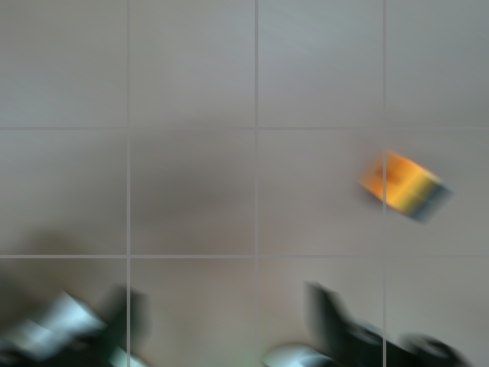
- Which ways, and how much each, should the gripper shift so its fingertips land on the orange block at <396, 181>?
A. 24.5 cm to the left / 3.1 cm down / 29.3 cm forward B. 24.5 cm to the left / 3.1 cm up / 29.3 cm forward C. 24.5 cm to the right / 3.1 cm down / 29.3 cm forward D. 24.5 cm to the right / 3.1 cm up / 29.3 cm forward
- D. 24.5 cm to the right / 3.1 cm up / 29.3 cm forward
